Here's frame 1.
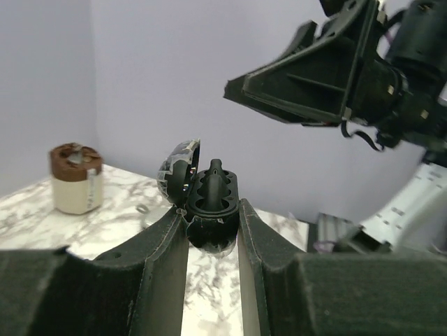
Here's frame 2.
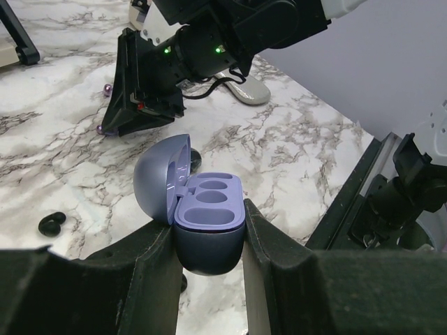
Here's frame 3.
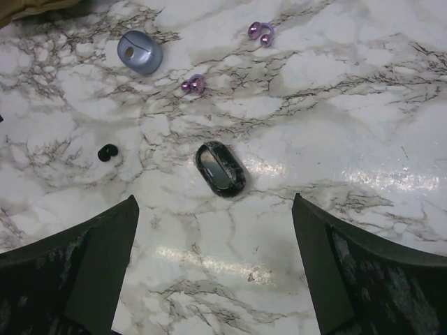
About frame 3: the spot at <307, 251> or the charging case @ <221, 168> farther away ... charging case @ <221, 168>
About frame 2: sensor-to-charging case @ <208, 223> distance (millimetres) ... 102
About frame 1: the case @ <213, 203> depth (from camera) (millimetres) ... 115
